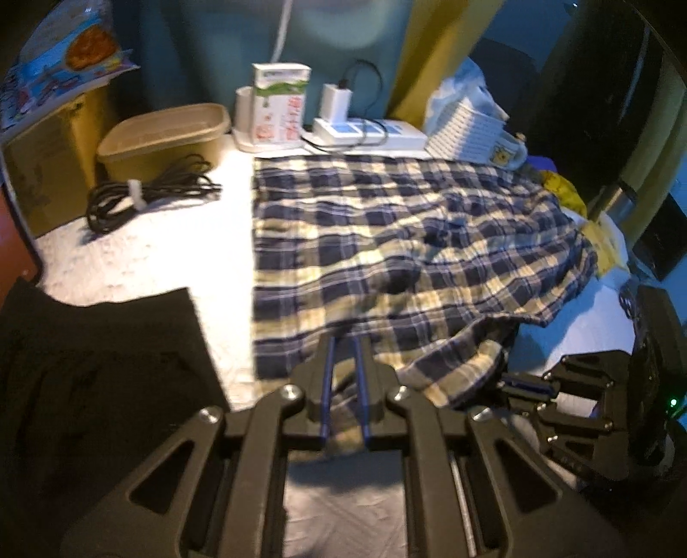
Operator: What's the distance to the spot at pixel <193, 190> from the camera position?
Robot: about 22.6 cm
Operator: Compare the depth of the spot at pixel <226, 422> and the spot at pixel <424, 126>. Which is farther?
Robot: the spot at pixel <424, 126>
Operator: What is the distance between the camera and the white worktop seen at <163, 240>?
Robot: about 19.3 cm
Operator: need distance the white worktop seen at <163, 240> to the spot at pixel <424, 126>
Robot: about 42.7 cm
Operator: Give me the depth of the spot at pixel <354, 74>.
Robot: about 29.3 cm
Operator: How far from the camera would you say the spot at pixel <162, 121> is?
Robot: about 21.8 cm
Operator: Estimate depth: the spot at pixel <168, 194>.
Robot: about 21.3 cm
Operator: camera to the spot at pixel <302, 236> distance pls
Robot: about 20.7 cm
